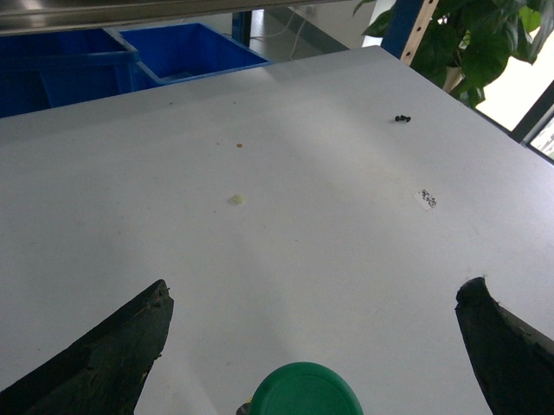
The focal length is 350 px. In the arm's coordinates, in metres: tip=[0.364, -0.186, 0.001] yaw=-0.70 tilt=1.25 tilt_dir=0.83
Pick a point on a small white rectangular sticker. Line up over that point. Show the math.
Small white rectangular sticker: at (426, 197)
Where the gripper would land: (266, 409)
Offset right in the image ≈ 0.159 m
Offset up in the image ≈ 0.211 m
Image right, in the arm's axes = (cos(yaw), sin(yaw)) = (cos(-0.70), sin(-0.70)) = (0.765, -0.644)
Image up, in the arm's axes = (-sin(yaw), cos(yaw)) = (0.644, 0.765)
Move = offset right * image right + offset up * image up = 0.159 * (0.765, -0.644) + 0.211 * (0.644, 0.765) = (0.258, 0.059) m
Target = tip + move = (0.364, -0.186) + (0.258, 0.059) = (0.622, -0.127) m
Distance to move = sqrt(0.258^2 + 0.059^2) = 0.265 m
Lined up before the move (within 0.02 m)? 0.265 >= 0.02, so no
